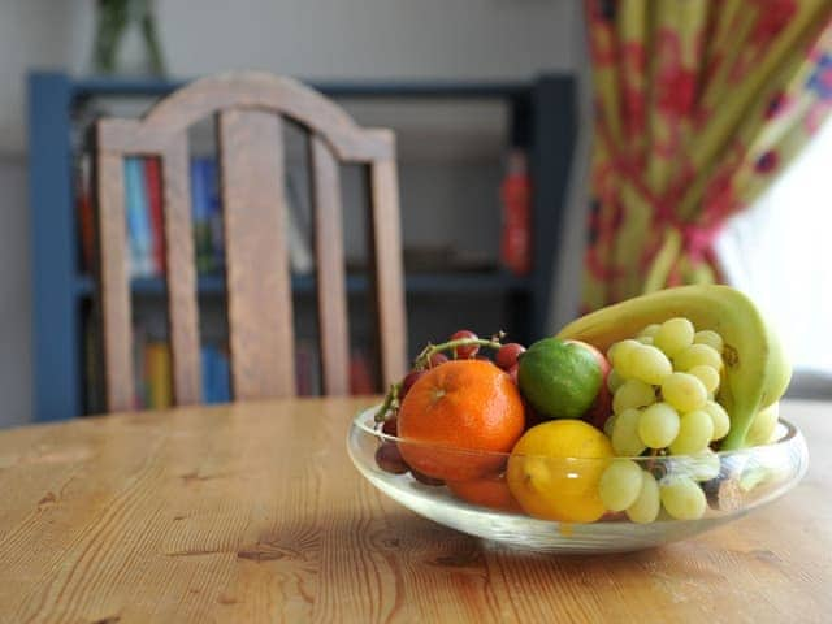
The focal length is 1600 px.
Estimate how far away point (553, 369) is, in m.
0.965
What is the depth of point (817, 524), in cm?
110.9
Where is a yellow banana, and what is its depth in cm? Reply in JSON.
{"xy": [714, 313], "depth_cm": 103.5}
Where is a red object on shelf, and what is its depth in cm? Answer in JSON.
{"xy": [516, 216], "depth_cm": 294.0}
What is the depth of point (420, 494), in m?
0.990
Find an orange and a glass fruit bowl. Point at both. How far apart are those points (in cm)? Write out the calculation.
Orange: at (460, 420), depth ≈ 96.8 cm
Glass fruit bowl: at (577, 489), depth ≈ 93.4 cm
Gap across the image ≈ 7.7 cm
Depth gap = 96.8 - 93.4 = 3.4 cm
Total distance = √(gap across the image² + depth gap²) = √(7.7² + 3.4²) = 8.4 cm
